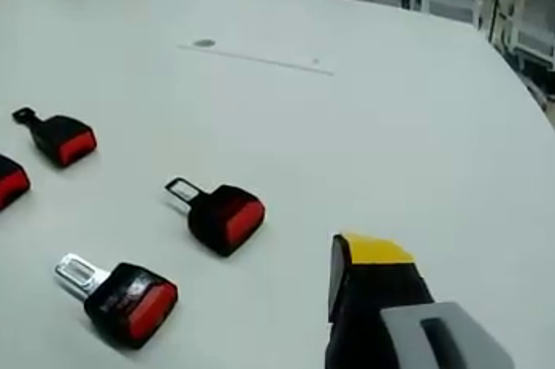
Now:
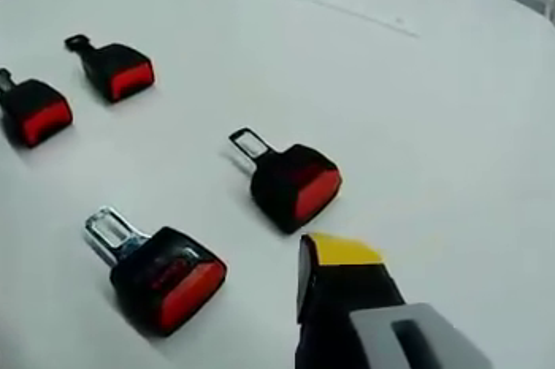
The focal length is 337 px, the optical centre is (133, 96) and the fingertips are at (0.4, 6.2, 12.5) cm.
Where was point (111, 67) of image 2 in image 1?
[58, 136]
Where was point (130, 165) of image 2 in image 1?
[85, 219]
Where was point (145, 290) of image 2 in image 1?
[113, 315]
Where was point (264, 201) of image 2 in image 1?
[200, 234]
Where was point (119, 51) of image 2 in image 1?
[63, 122]
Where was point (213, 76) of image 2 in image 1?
[147, 136]
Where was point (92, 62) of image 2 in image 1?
[40, 133]
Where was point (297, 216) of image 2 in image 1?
[229, 242]
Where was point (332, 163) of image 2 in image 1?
[253, 196]
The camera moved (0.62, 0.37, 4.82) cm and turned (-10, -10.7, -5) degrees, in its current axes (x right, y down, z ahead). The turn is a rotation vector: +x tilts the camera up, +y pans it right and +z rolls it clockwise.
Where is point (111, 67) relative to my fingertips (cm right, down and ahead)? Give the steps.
Match in image 1: (58, 136)
Lens distortion: too large to triangulate
Estimated depth ≈ 31.6 cm
Right of the camera = (x − centre x) × depth / focal length = (111 − 133) × 31.6 / 337 = -2.1 cm
Down from the camera = (y − centre y) × depth / focal length = (67 − 96) × 31.6 / 337 = -2.7 cm
From the fingertips = (right, down, depth) − fingertips = (-2.1, -2.7, 31.6) − (0.4, 6.2, 12.5) = (-2.5, -8.9, 19.1) cm
Between the fingers? no
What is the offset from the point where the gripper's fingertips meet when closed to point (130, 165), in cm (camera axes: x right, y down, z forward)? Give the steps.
Match in image 1: (85, 219)
Lens distortion: too large to triangulate
Estimated depth ≈ 25.1 cm
Right of the camera ≈ -0.2 cm
Down from the camera ≈ 5.3 cm
From the fingertips = (right, down, depth) − fingertips = (-0.2, 5.3, 25.1) − (0.4, 6.2, 12.5) = (-0.6, -0.9, 12.6) cm
Between the fingers? no
